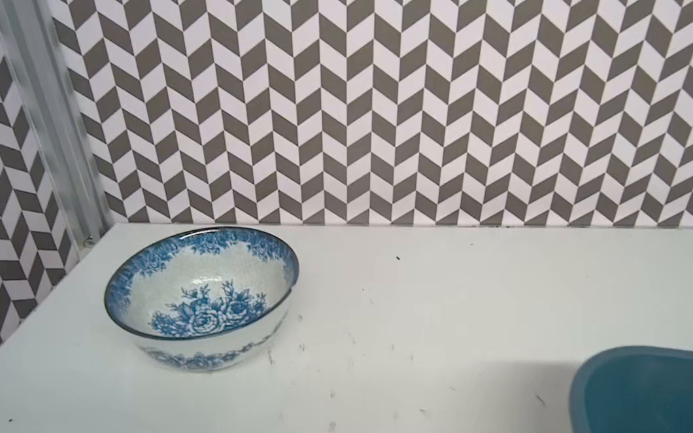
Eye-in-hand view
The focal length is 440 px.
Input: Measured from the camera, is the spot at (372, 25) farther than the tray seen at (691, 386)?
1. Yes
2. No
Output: 1.
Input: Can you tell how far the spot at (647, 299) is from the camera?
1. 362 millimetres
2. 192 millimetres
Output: 1.
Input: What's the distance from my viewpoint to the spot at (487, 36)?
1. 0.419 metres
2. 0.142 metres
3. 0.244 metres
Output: 1.
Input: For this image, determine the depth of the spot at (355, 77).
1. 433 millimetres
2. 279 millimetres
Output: 1.
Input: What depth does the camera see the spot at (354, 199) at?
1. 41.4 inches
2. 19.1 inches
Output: 2.
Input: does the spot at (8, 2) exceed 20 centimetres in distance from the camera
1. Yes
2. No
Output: 1.
